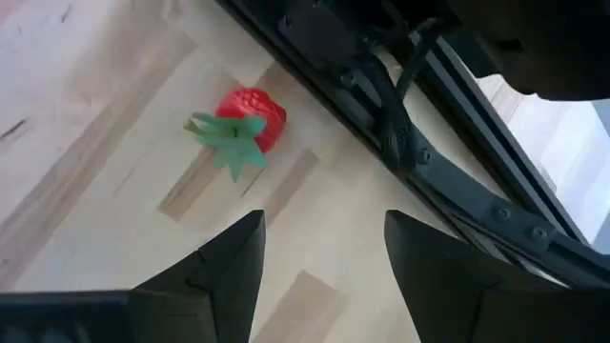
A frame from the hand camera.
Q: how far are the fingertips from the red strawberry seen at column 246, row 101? 7.8cm.
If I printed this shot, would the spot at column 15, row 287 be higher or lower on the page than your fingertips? Lower.
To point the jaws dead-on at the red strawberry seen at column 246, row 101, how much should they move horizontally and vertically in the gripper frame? Left by 3.8cm and up by 3.4cm.
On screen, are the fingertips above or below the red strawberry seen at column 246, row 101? Below.
